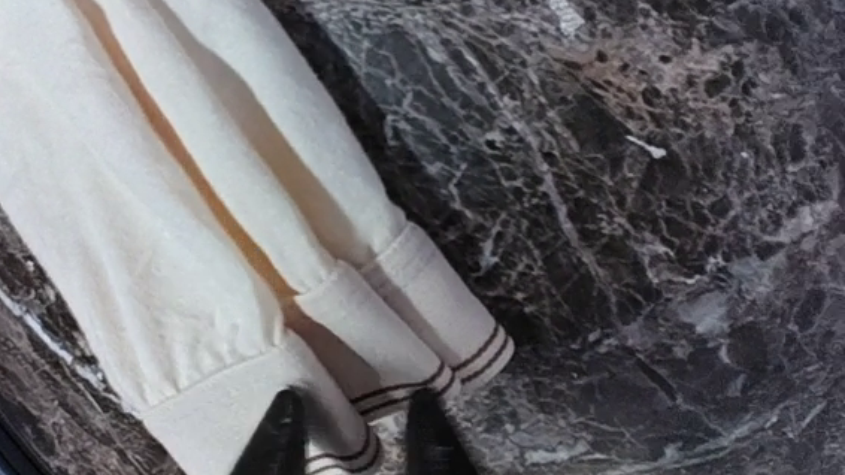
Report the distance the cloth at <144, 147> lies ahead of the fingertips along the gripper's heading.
Approx. 26mm.
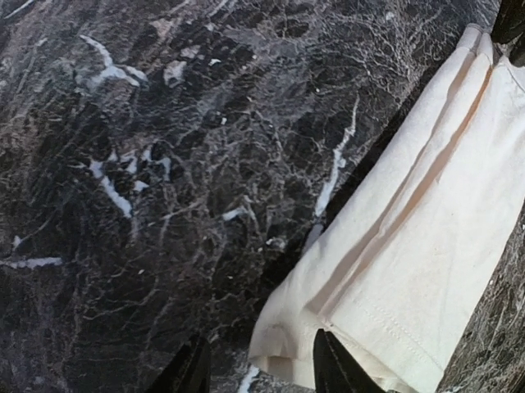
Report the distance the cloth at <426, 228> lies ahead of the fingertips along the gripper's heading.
Approx. 31mm.
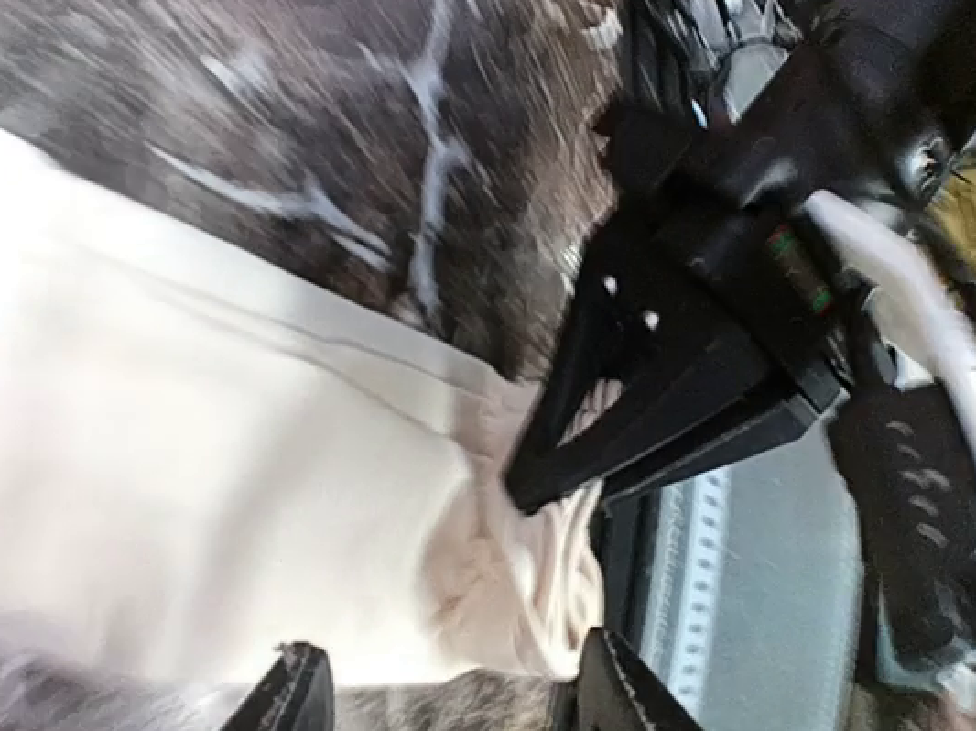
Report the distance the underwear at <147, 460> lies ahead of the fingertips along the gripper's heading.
Approx. 40mm.
